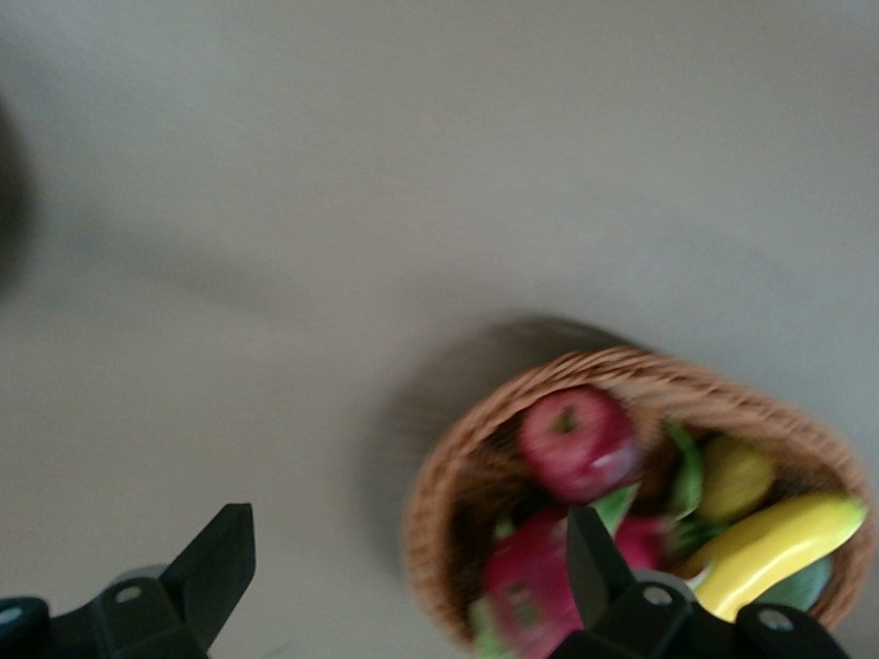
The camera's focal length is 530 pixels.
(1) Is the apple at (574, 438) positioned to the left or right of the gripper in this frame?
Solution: right
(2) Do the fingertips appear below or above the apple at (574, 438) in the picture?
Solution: below
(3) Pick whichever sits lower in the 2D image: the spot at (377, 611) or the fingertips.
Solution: the spot at (377, 611)
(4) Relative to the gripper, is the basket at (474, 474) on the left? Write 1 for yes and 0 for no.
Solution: 0
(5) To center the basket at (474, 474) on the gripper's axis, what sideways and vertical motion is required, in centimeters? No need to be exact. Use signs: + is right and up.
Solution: (3, -5)
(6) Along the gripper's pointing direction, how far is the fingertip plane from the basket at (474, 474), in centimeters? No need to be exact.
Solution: 19
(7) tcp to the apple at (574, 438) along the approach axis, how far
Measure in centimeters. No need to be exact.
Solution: 15
